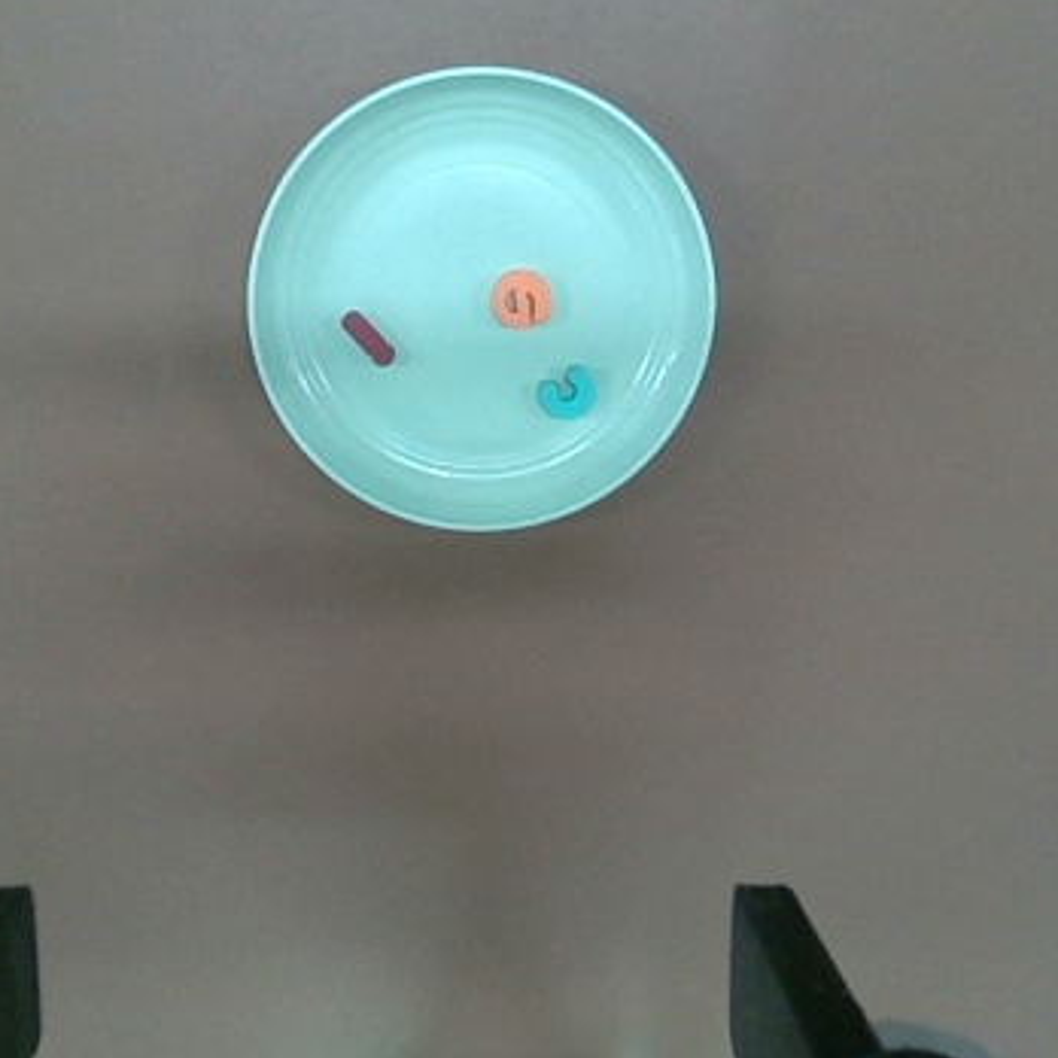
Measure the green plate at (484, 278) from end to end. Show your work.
Physical size ≈ 19.7 cm
Endpoints: (481, 68), (481, 530)
Size in the image = 530 - 68 = 462 px
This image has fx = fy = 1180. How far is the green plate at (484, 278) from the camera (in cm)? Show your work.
Distance = focal length * physical size / size in the image = 1180 * 19.7 / 462 = 50.3 cm
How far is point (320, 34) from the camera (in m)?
0.487
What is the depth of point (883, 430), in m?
0.545
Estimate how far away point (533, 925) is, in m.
0.628
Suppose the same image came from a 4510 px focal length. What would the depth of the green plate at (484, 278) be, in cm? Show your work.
Distance = focal length * physical size / size in the image = 4510 * 19.7 / 462 = 192.3 cm
